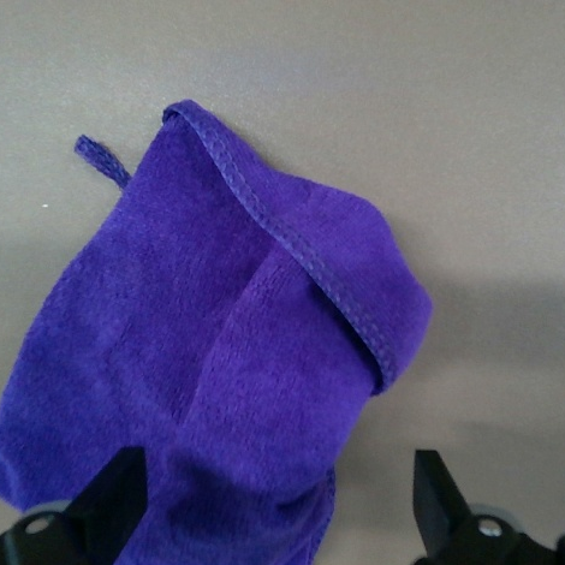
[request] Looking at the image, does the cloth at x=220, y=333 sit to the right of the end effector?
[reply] no
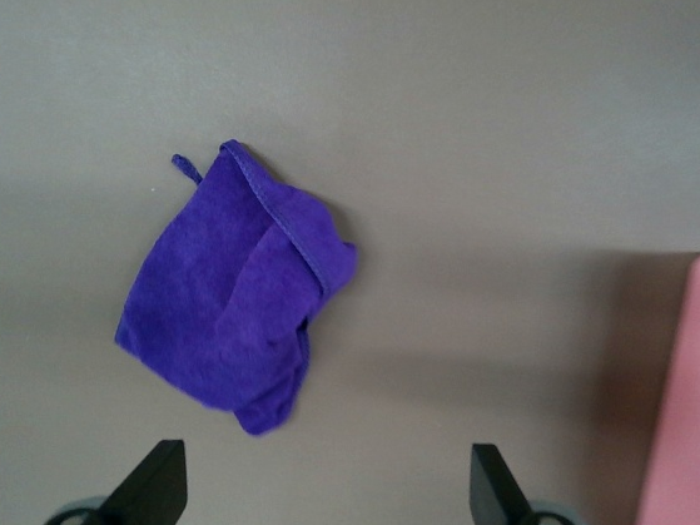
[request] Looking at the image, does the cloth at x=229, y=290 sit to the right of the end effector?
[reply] no
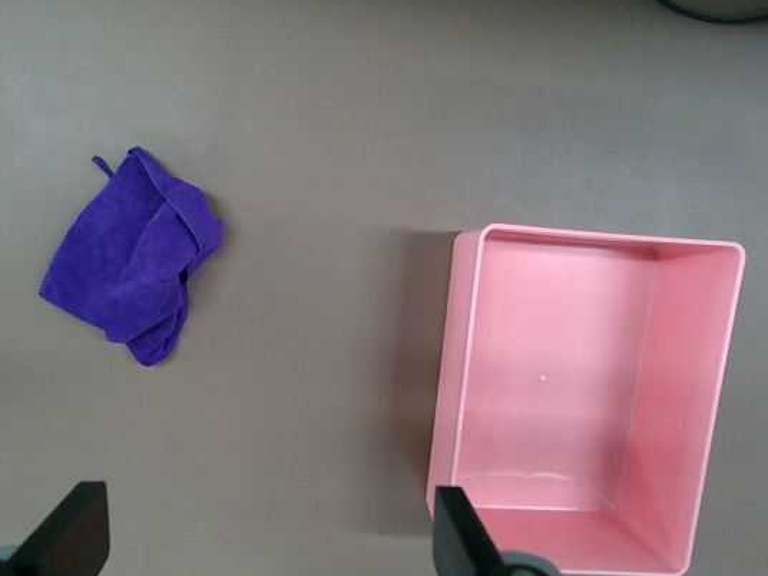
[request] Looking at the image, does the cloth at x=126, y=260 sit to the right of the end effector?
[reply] no
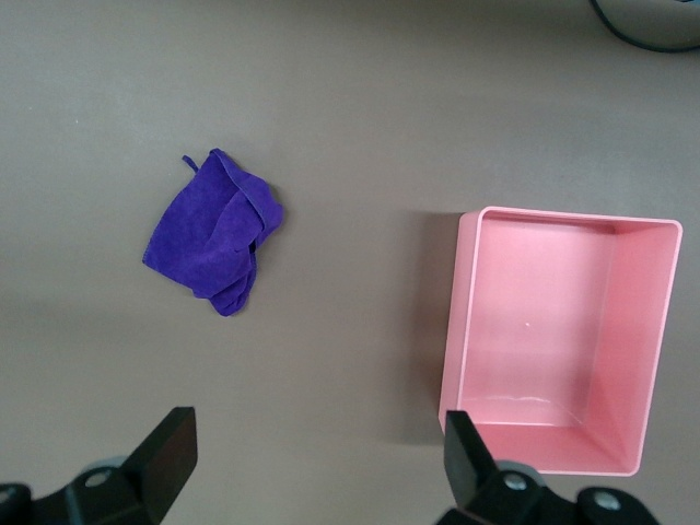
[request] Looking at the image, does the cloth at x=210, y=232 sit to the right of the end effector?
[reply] no
